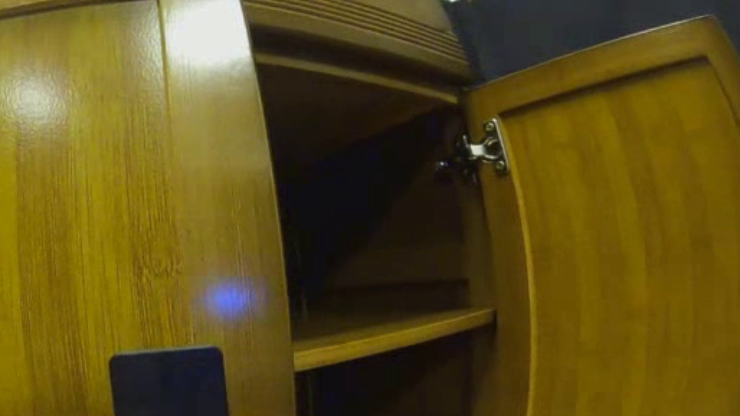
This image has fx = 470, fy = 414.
The camera's distance to pixel x=311, y=233 comes out to 59.8 centimetres.
The camera's distance to pixel x=441, y=331 comes out to 34.5 centimetres.
The camera's distance to pixel x=170, y=107 comes out to 15.4 centimetres.
